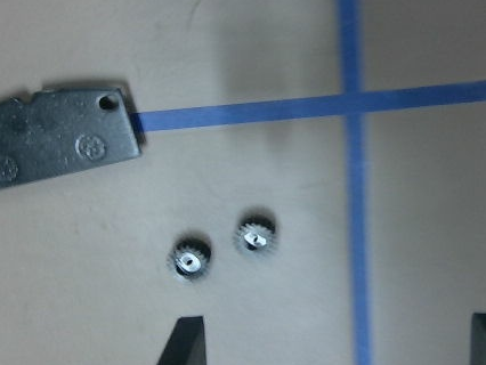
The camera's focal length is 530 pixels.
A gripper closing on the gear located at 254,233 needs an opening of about 0.021 m.
